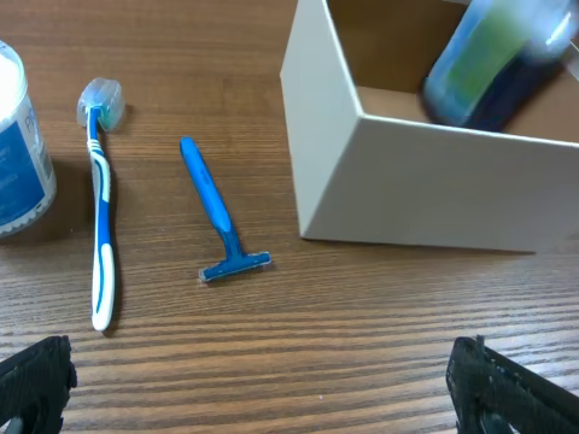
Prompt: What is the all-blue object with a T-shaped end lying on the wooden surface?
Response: It is a disposable razor.

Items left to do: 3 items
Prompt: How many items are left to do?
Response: There are 3 items left to do.

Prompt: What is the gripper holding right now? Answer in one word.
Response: nothing

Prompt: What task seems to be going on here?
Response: packing toiletries into a box

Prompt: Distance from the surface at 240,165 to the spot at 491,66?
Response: Looks like 20.0 centimeters.

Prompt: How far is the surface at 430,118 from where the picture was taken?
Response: That's 36.9 centimeters.

